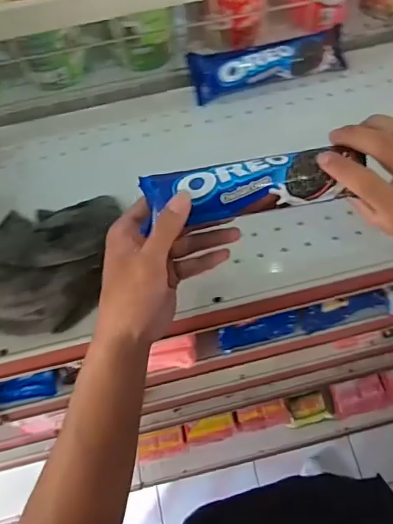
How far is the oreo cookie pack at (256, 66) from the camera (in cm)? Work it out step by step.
Opposite edges: (191, 80), (343, 52)
Actual size ≈ 18.6 cm
Apparent size = √((343 - 191)² + (80 - 52)²) = 155 px
Focal length ≈ 460 px
Distance = focal length · actual size / apparent size = 460 · 18.6 / 155 = 55.2 cm
